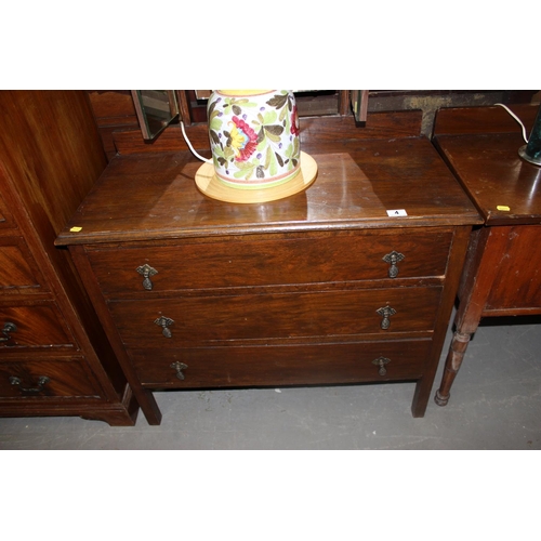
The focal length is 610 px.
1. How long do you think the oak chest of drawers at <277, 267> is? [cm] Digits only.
88.5
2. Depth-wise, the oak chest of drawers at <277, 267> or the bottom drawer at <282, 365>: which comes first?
oak chest of drawers
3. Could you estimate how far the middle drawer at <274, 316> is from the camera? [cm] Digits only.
148.2
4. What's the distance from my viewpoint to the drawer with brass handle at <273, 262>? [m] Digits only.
1.379
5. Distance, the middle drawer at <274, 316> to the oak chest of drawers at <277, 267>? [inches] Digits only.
5.9
